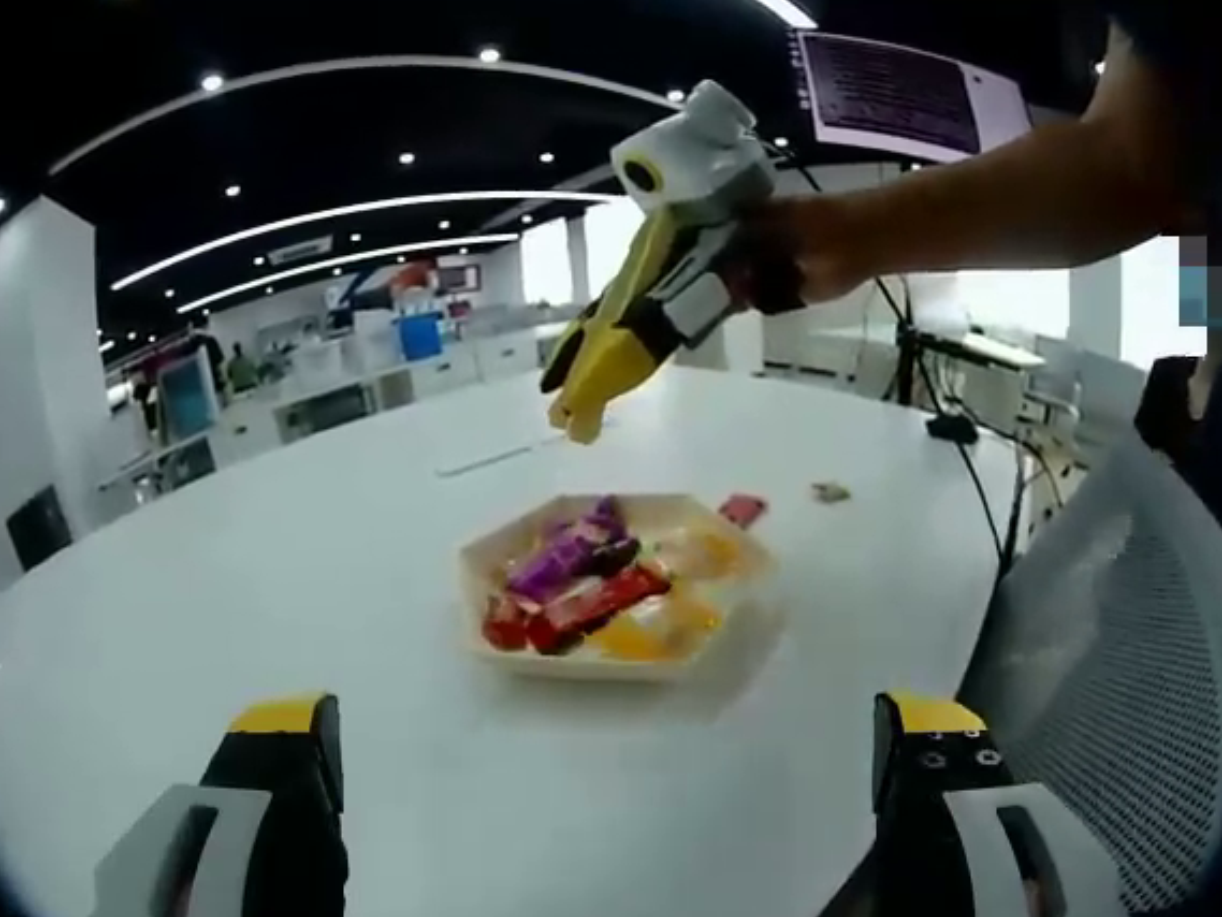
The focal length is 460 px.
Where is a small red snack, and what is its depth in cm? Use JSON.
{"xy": [557, 628], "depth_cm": 27.1}
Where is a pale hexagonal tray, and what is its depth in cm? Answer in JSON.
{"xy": [653, 514], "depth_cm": 38.7}
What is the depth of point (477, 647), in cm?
24.4
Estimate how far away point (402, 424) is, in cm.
88.6
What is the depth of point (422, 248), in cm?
553.0
